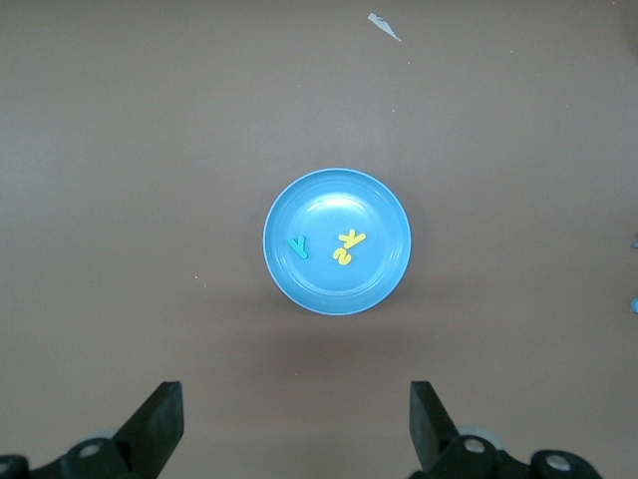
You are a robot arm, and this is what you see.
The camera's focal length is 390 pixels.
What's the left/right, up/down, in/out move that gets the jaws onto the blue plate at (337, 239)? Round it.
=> 3 centimetres right, then 3 centimetres up, then 37 centimetres forward.
